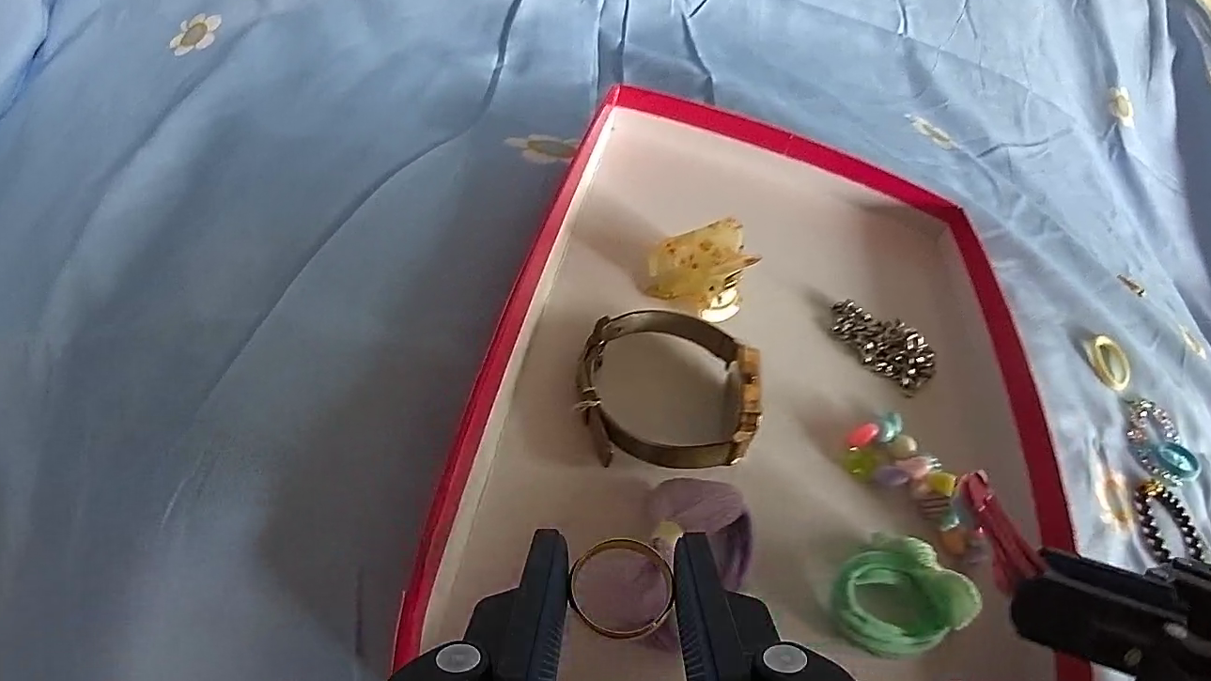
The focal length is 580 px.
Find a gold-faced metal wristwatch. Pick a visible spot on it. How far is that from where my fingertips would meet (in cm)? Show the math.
Where the fingertips would meet: at (618, 554), depth ~ 13.1 cm
Gold-faced metal wristwatch: at (741, 410), depth ~ 17.2 cm
Forward = object depth - fingertip depth = 17.2 - 13.1 = 4.1 cm
Right of the fingertips ~ 3.7 cm
Down from the fingertips ~ -3.3 cm
Total distance = sqrt(forward**2 + right**2 + down**2) = sqrt(4.1**2 + 3.7**2 + (-3.3)**2) = 6.4 cm
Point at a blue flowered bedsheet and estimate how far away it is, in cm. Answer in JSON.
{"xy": [251, 75], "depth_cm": 27.6}
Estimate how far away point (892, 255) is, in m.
0.27
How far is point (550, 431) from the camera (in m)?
0.18
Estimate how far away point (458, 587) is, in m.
0.14
